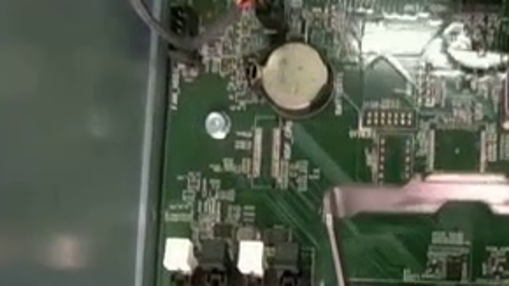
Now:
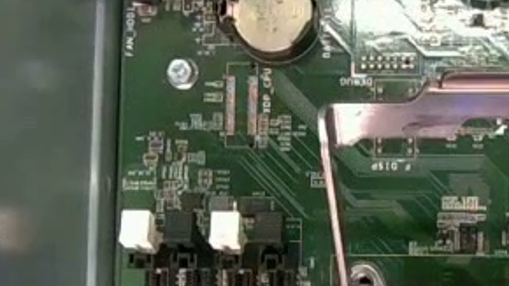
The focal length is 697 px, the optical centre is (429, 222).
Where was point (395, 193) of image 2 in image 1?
[393, 229]
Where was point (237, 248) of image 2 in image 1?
[260, 272]
